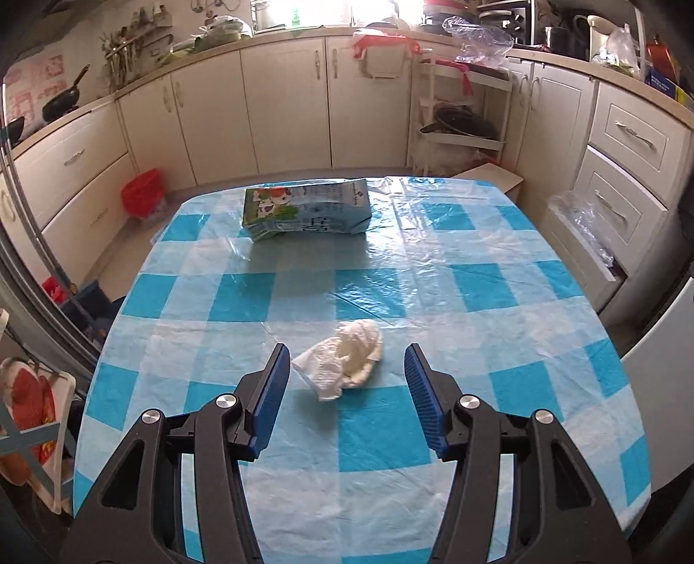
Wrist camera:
distance from camera to the milk carton located at column 305, row 210?
24.0 centimetres.
Okay, the crumpled white tissue located at column 347, row 357 versus point column 207, row 252: which one's closer to the camera?
The crumpled white tissue located at column 347, row 357.
What depth does the camera see point column 518, row 161 at?
82.2 centimetres.
Tell me the distance between the camera and point column 134, row 185.
97.6 centimetres.
Of the two, point column 535, row 168 and point column 496, row 226, which is closest to the camera?
Point column 496, row 226.
What's the depth to point column 283, row 146?
113.3 centimetres.
